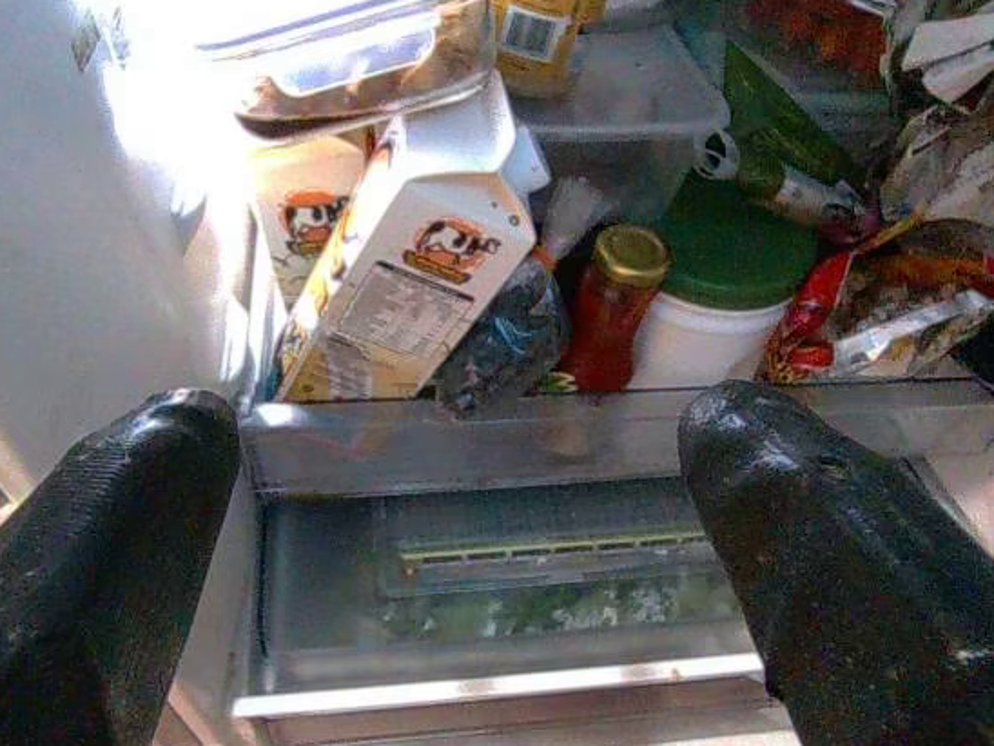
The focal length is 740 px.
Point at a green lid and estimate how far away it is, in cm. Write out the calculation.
Pixel: (744, 258)
Endpoints: (664, 217), (792, 294)
Apparent size = sqrt((792 - 664)**2 + (294 - 217)**2) = 149 px
Actual size ~ 7.7 cm
Distance = focal length * actual size / apparent size = 740 * 7.7 / 149 = 38.2 cm
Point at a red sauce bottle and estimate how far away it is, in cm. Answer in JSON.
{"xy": [623, 276], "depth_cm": 35.7}
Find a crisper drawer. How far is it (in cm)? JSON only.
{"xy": [340, 449], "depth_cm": 42.5}
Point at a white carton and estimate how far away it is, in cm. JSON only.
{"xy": [434, 235], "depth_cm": 31.9}
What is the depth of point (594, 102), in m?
0.368
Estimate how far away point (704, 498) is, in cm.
9.6
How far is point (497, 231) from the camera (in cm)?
31.8
